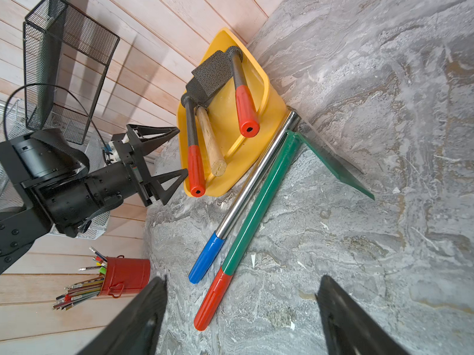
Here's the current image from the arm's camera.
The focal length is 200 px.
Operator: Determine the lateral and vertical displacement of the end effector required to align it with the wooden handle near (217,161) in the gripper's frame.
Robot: It's 1.6 inches to the left and 1.0 inches down.
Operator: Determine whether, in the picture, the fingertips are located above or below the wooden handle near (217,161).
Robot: In the picture, the fingertips are below the wooden handle near (217,161).
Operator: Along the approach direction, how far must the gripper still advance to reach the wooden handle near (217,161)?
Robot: 8.1 inches ahead.
